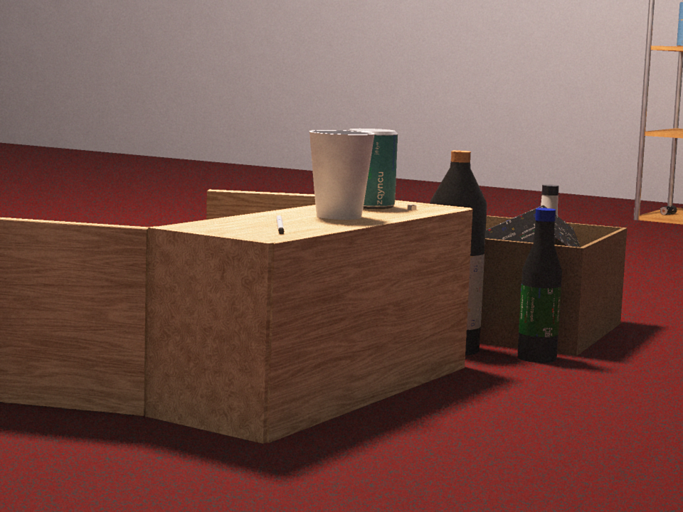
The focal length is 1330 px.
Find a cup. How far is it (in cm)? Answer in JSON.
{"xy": [340, 172], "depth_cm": 174.4}
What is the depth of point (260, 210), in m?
2.054
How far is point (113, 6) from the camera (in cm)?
552.3
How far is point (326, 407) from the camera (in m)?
1.658
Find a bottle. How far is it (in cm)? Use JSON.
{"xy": [541, 294], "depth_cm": 200.3}
